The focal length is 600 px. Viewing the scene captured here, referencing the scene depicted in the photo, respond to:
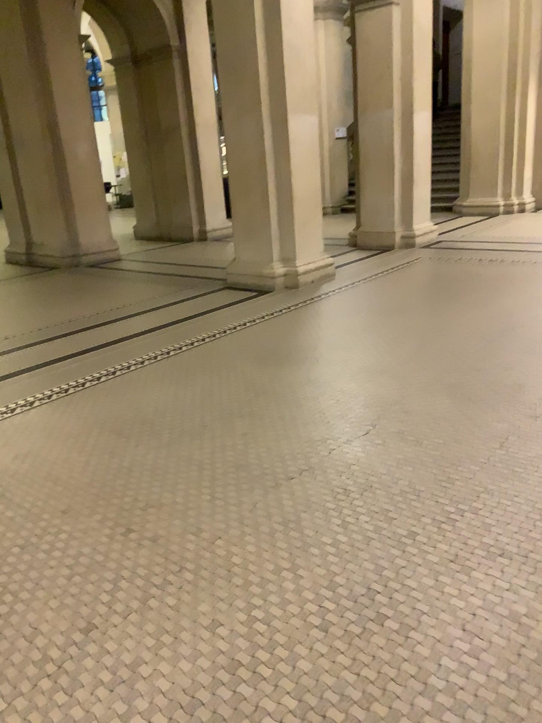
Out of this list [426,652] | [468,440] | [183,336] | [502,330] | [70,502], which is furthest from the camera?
[183,336]

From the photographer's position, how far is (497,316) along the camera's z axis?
4746mm

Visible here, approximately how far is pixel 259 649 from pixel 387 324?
11.1ft

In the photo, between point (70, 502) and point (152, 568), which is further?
point (70, 502)

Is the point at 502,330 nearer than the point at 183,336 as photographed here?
Yes

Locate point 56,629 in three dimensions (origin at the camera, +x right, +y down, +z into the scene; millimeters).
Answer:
(-663, 859, 1869)

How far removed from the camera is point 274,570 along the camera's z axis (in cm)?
206

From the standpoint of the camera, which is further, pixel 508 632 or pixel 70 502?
pixel 70 502

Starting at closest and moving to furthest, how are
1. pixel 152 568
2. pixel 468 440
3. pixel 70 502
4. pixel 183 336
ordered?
1. pixel 152 568
2. pixel 70 502
3. pixel 468 440
4. pixel 183 336

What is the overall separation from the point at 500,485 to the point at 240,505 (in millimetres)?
1064

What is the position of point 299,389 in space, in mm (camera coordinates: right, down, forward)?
(178, 219, 3631)

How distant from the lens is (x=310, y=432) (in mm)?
3076

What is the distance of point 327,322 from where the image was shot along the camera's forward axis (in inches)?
196

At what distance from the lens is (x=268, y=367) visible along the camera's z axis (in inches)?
160

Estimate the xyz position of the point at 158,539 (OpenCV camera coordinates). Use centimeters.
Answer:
(-42, 70, 228)

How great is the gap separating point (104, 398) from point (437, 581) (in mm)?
2433

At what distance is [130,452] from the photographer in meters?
3.01

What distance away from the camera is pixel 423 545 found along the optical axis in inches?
83.8

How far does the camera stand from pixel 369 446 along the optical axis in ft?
9.43

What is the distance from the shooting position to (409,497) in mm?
2426

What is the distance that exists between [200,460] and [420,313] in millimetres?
2777

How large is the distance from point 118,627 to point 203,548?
439 mm

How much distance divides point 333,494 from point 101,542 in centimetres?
94
